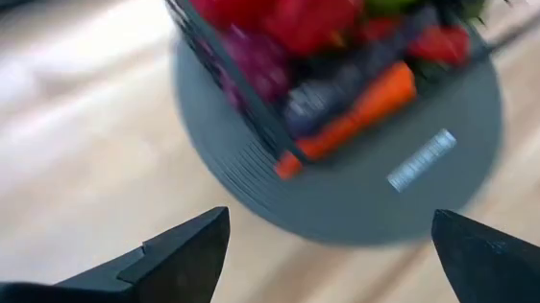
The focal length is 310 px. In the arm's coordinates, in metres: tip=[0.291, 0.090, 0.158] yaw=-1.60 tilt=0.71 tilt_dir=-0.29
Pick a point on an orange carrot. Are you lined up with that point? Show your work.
Orange carrot: pixel (355, 115)
Going straight down, the gripper lands at: (280, 255)
Offset right in the image ≈ 0.051 m
Offset up in the image ≈ 0.108 m
Image right, in the arm's axes = (cos(yaw), sin(yaw)) = (cos(-1.60), sin(-1.60)) = (-0.029, -1.000)
Image up, in the arm's axes = (-sin(yaw), cos(yaw)) = (1.000, -0.029)
Move = offset right × image right + offset up × image up = 0.051 × (-0.029, -1.000) + 0.108 × (1.000, -0.029) = (0.107, -0.054) m
Target = tip + move = (0.291, 0.090) + (0.107, -0.054) = (0.398, 0.036) m
Length of the move = √(0.107² + (-0.054)²) = 0.120 m
Lined up (within 0.02 m)? 0.120 ≥ 0.02, so no
